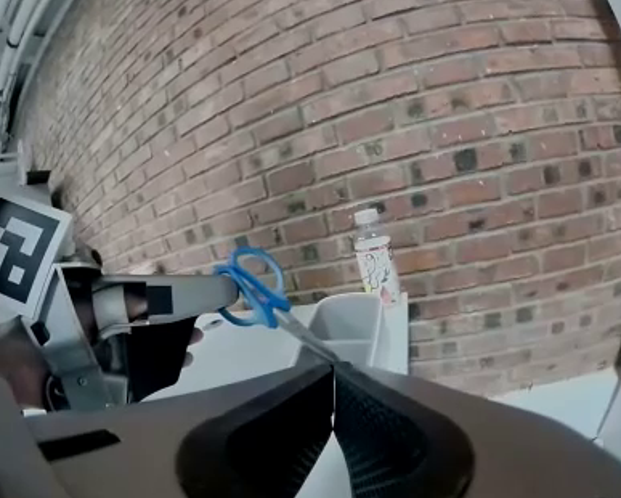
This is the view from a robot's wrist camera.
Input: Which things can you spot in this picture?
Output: Scissors, bottle, grey bin, brick surface, grippers, black-and-white marker
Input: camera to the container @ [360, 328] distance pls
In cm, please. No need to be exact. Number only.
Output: 31
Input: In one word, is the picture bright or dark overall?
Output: Bright
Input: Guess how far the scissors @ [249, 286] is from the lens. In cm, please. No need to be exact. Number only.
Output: 22
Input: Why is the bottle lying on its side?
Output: It isn't; it's standing upright.
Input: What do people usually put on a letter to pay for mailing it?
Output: A postage stamp
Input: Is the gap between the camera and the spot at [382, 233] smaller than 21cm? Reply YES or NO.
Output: NO
